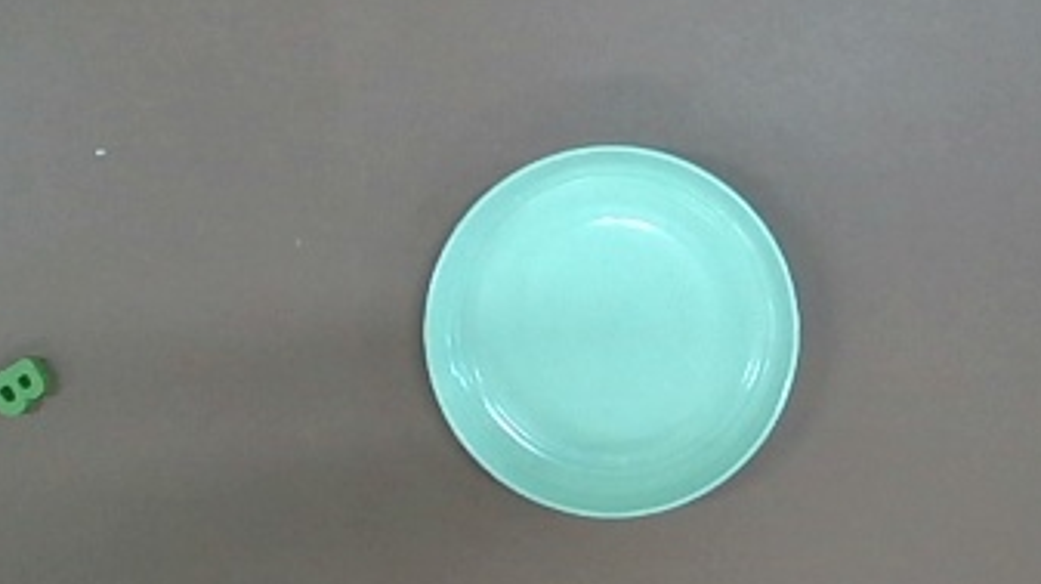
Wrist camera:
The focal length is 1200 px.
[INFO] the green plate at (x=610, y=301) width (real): 0.197 metres
